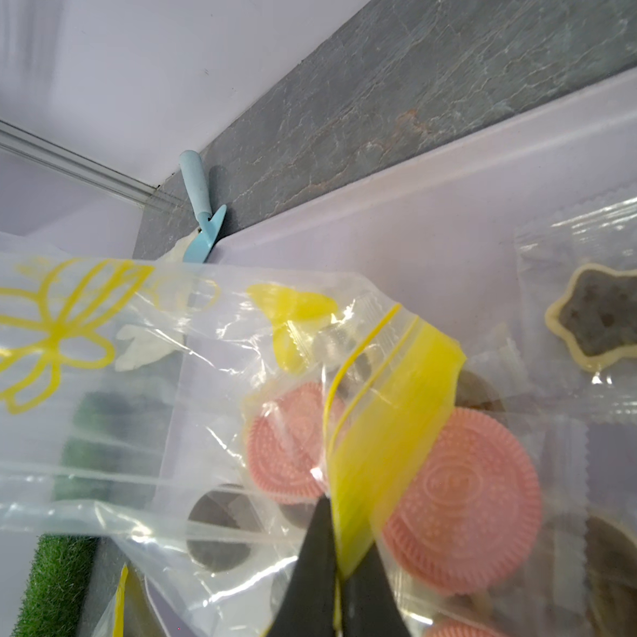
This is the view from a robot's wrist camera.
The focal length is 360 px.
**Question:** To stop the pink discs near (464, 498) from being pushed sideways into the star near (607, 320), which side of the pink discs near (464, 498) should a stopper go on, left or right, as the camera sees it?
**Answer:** Right.

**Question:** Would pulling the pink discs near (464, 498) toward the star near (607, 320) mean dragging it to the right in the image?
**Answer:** Yes.

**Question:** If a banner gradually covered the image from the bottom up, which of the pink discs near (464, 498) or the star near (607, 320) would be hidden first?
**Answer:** The pink discs.

